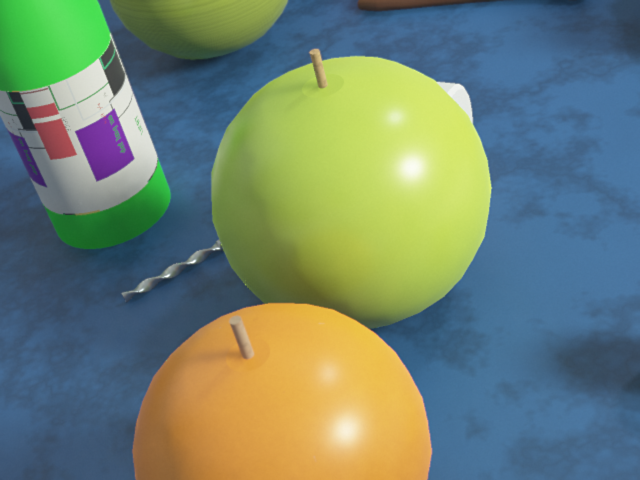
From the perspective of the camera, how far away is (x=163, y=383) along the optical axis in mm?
232

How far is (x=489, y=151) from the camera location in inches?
14.33

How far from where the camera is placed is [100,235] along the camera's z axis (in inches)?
14.42

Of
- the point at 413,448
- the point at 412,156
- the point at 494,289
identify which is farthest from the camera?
the point at 494,289

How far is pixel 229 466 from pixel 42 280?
170 millimetres

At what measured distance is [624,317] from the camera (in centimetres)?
29.4

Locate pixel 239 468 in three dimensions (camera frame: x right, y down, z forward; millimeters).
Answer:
(-16, 45, 213)

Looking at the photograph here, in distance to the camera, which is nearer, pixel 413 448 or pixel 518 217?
pixel 413 448

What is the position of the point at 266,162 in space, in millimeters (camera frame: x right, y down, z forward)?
(-13, -19, 273)

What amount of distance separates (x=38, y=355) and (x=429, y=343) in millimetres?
121

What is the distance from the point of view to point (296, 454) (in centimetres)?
21.3

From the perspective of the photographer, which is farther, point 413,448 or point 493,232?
point 493,232

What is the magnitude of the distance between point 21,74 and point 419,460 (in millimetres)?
176

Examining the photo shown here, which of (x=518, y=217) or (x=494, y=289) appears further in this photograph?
(x=518, y=217)

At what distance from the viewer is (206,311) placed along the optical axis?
1.093 feet

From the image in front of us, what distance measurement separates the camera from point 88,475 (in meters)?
0.292

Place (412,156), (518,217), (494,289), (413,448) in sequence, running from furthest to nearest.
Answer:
(518,217) → (494,289) → (412,156) → (413,448)

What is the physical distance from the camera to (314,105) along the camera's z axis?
27.6cm

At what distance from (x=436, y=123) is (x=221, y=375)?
0.303 feet

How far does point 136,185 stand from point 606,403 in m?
0.170

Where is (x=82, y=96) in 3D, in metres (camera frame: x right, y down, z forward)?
(-0.073, -0.044, 0.336)

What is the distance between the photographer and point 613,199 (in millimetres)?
332

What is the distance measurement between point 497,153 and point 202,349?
0.163m
